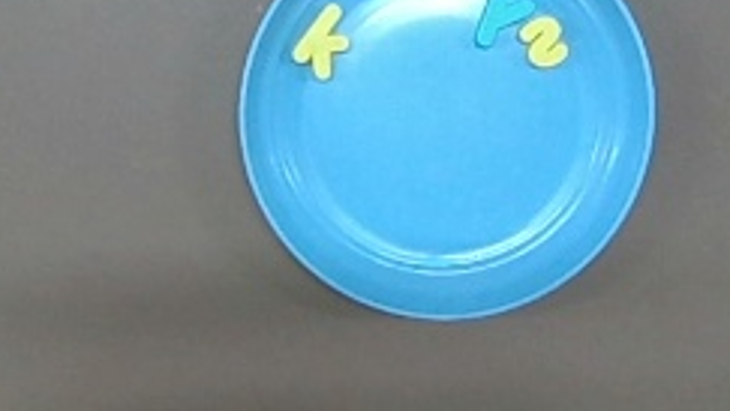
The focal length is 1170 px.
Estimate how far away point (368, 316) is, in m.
0.588
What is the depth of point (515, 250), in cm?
57.2
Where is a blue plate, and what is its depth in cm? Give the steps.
Location: (446, 85)
Edge pixels: (241, 114), (653, 114)
Apparent span = 653 - 241 = 412 px
Actual span ≈ 19.5 cm
Depth = focal length × actual span / apparent span = 1170 × 19.5 / 412 = 55.4 cm
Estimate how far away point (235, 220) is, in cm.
58.4
